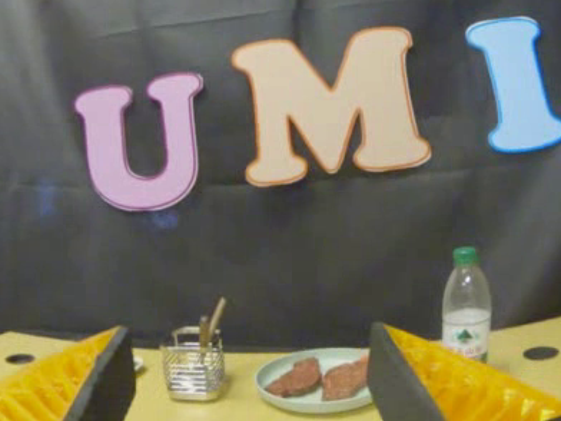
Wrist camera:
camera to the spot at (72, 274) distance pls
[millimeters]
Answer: The depth is 1005 mm.
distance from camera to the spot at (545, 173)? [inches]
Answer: About 33.6 in from the camera.
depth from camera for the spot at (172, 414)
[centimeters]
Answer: The camera is 57.7 cm from the spot at (172, 414).
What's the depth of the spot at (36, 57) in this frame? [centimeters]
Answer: The depth is 102.6 cm.
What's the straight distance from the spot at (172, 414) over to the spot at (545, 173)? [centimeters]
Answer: About 83.7 cm, straight-line.
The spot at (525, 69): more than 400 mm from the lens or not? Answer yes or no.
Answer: yes
